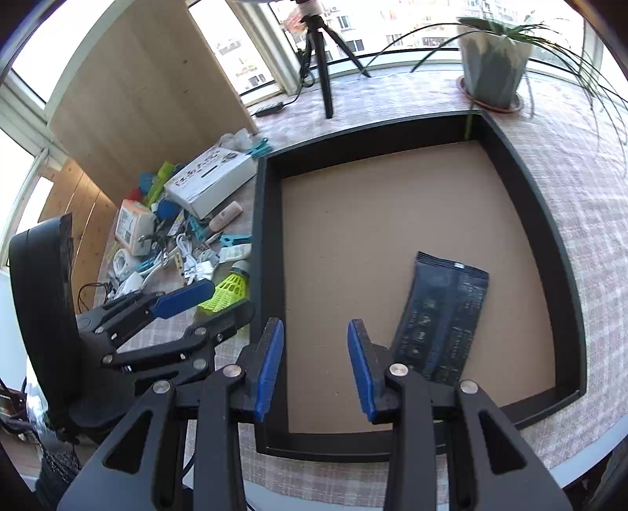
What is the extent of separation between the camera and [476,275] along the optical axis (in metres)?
0.20

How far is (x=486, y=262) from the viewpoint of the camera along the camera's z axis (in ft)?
0.67

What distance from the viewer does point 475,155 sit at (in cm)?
24.7

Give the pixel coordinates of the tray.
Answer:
(547, 235)

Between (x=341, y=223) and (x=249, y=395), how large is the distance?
9.24 inches

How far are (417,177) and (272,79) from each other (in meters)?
0.42

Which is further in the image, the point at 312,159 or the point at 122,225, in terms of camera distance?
the point at 122,225

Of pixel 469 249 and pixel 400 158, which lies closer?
pixel 469 249

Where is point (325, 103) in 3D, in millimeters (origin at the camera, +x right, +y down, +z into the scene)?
(19, -265, 343)

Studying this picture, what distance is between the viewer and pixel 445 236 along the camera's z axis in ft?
0.76

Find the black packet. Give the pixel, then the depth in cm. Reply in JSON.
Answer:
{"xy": [441, 320], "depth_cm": 19.3}

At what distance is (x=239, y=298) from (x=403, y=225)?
20.2 centimetres

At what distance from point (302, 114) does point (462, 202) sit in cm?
32.1

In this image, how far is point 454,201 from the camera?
23.9 cm

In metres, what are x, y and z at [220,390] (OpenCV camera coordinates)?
(-0.030, 0.041, 0.065)

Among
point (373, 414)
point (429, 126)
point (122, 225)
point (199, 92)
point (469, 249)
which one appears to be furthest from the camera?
point (122, 225)

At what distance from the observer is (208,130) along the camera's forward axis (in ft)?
1.30

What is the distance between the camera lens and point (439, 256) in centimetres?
22.7

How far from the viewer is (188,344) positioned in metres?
0.11
